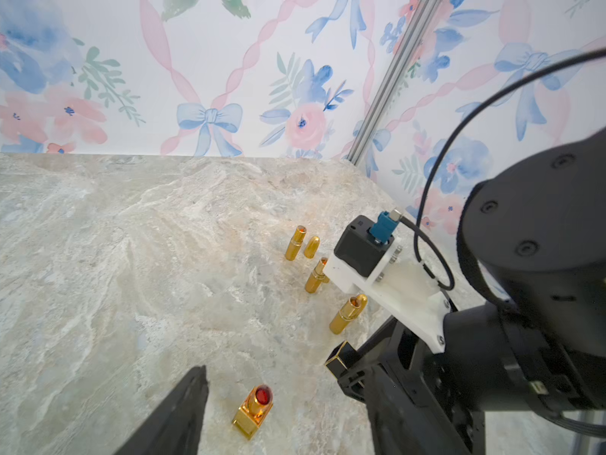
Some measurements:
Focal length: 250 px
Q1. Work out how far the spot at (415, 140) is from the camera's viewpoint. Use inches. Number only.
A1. 29.2

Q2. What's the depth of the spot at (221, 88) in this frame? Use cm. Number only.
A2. 52.2

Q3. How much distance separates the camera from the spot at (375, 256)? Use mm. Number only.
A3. 180

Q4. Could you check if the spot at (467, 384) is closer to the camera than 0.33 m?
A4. Yes.

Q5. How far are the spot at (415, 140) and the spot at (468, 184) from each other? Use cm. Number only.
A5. 17.9

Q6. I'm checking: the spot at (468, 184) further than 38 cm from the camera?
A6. Yes.

